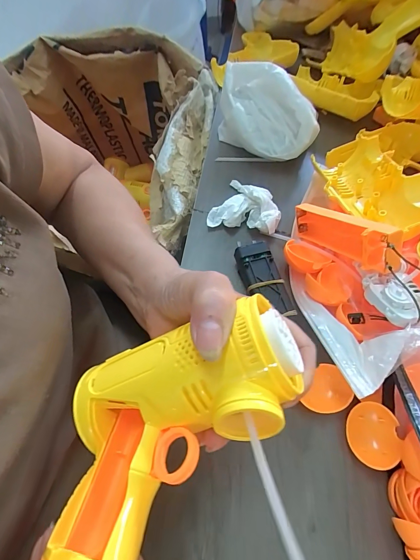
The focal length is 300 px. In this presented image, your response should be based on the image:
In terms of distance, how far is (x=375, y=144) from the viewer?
1.023 feet

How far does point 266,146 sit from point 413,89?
0.606 ft

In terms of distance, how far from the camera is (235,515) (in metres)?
0.207

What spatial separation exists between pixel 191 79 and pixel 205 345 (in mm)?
446

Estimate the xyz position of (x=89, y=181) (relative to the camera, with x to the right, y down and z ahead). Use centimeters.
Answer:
(-11.1, -9.1, 28.0)

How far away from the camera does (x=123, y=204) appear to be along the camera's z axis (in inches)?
10.83

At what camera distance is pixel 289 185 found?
14.35 inches

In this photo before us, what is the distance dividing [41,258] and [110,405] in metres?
0.099

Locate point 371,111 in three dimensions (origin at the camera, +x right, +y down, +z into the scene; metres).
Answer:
(0.216, -0.226, 0.405)

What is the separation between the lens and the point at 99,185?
28.1 centimetres

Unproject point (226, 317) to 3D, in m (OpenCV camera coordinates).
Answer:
(0.008, 0.018, 0.143)

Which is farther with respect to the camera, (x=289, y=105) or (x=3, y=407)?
(x=289, y=105)

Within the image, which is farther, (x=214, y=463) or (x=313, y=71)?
(x=313, y=71)

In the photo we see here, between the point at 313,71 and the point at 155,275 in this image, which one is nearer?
the point at 155,275

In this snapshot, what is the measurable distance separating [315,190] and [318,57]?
0.335 m

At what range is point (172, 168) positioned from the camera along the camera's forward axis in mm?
371

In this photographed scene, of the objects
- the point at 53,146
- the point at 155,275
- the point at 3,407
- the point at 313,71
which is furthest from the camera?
the point at 313,71

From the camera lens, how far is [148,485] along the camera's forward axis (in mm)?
146

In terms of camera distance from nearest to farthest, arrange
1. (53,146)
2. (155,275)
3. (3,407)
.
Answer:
(3,407), (155,275), (53,146)

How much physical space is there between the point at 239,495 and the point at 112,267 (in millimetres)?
193

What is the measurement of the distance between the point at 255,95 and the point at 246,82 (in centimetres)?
3.6

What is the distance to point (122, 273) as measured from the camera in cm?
24.0

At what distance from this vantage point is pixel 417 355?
22.8 cm
